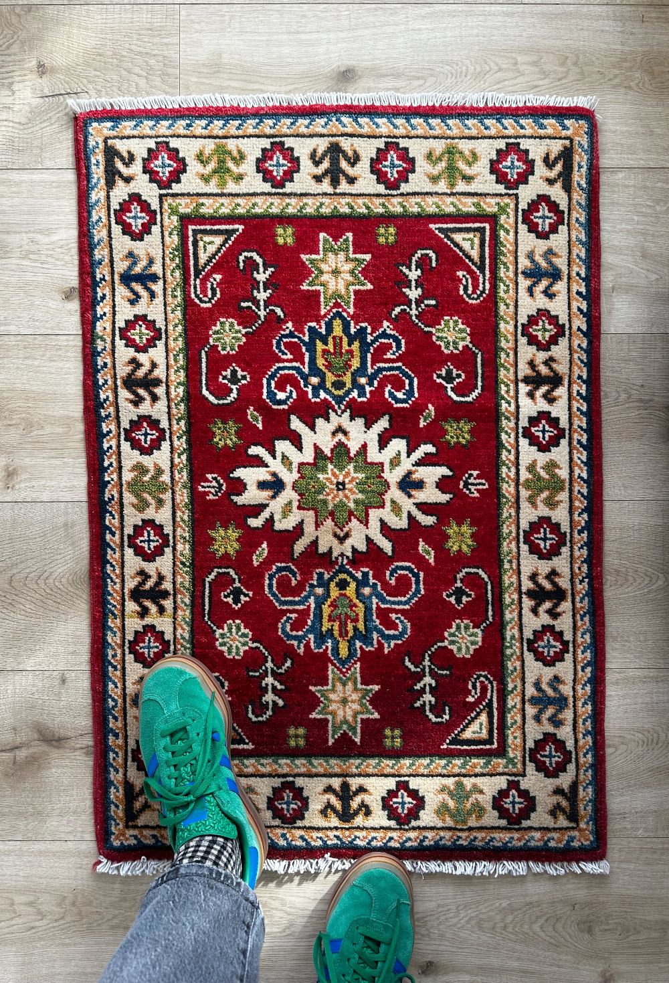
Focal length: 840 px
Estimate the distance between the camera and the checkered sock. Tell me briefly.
Maybe 907mm.

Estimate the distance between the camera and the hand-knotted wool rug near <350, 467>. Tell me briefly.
Maybe 1000mm.

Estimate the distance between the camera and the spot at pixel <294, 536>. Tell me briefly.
Maybe 1001mm.

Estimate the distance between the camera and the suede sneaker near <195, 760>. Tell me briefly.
Maybe 962mm.

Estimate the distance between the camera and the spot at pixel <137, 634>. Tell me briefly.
Maybe 1002mm.

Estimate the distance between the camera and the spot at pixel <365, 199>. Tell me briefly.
Maybe 993mm.

